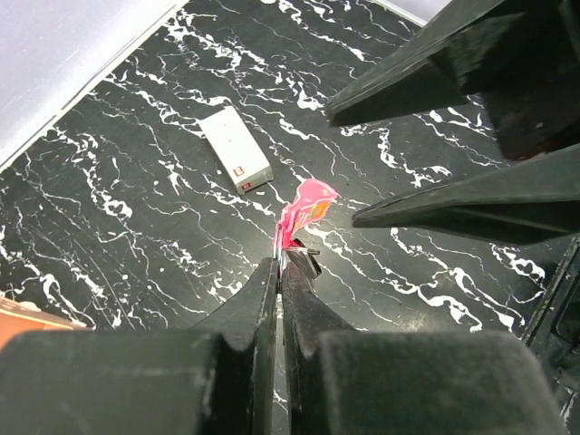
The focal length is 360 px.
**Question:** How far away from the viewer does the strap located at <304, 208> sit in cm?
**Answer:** 17.3 centimeters

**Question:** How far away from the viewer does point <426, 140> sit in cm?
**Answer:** 51.8 centimeters

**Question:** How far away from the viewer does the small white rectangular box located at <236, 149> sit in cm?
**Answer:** 47.6 centimeters

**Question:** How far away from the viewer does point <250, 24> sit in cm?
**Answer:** 59.0 centimeters

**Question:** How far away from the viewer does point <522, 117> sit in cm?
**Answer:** 15.0 centimeters

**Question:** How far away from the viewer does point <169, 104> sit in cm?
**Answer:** 54.2 centimeters

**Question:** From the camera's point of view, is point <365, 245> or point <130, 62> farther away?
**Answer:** point <130, 62>

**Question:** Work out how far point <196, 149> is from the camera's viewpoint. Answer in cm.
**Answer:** 51.7 centimeters

